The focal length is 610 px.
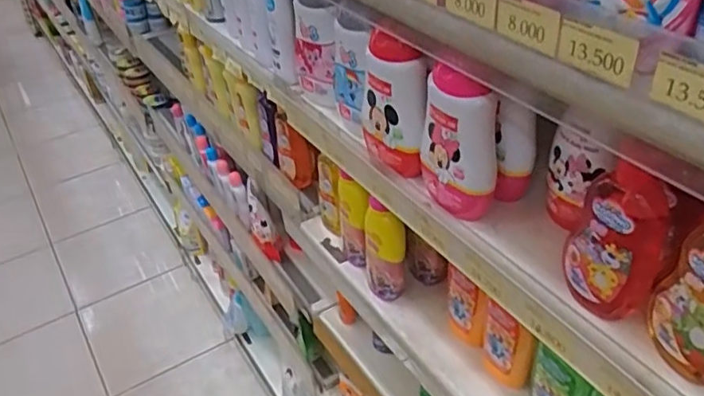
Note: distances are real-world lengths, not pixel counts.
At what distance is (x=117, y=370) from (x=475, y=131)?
5.255 ft

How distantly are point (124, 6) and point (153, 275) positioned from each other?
0.927 m

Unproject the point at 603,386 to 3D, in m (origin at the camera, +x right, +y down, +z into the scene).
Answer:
(0.189, 0.142, 0.459)

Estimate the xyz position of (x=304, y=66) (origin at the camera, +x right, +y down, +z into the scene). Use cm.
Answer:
(-6.0, -16.7, 76.9)

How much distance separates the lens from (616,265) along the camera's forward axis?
44.6 cm

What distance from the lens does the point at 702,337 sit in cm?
40.6

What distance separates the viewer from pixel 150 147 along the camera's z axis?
187.2 centimetres

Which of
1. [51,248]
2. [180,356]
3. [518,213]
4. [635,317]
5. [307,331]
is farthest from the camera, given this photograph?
[51,248]

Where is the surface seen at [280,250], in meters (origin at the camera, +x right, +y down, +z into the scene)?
(-0.138, 0.102, 1.176)

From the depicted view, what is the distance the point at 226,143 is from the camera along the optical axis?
116.6 centimetres

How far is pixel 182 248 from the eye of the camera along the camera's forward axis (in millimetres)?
1943

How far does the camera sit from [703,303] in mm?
402

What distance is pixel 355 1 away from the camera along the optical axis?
61.2cm

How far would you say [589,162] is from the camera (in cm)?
51.5

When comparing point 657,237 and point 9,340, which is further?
point 9,340

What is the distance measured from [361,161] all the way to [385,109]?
8.7 centimetres

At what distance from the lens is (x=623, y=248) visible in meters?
0.438

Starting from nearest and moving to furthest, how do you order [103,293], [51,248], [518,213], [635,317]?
[635,317] < [518,213] < [103,293] < [51,248]

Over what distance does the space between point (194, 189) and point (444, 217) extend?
3.617ft

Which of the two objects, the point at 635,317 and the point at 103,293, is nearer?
the point at 635,317

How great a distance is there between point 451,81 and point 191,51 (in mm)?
904

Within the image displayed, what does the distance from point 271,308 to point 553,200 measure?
0.899 m
